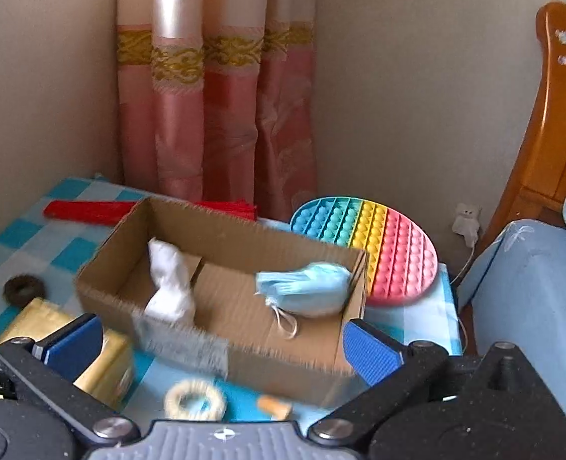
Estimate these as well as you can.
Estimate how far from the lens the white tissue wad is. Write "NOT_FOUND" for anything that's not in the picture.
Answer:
The white tissue wad sits about 309 mm away.
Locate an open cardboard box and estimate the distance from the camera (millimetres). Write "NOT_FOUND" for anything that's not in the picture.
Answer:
(288, 367), 253 mm
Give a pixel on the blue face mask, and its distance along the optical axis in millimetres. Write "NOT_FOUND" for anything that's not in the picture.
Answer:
(306, 290), 326 mm
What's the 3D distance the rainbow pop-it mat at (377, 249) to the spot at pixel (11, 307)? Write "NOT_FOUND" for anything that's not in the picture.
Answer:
Roughly 421 mm in a straight line.
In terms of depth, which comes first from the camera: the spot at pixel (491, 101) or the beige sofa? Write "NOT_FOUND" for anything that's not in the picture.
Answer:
NOT_FOUND
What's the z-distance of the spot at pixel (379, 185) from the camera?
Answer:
The spot at pixel (379, 185) sits about 1154 mm away.
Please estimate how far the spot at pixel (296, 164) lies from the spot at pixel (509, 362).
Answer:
Just about 987 mm.
